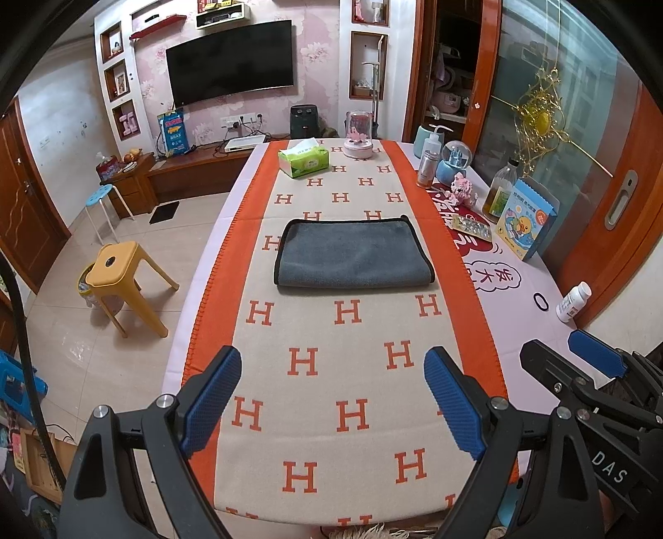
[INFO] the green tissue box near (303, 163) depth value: 69.9 cm
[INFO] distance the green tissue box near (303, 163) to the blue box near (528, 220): 64.0 cm
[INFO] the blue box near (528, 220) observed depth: 46.7 cm
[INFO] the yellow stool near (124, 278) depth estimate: 89.4 cm
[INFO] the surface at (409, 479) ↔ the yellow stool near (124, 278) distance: 126.4 cm
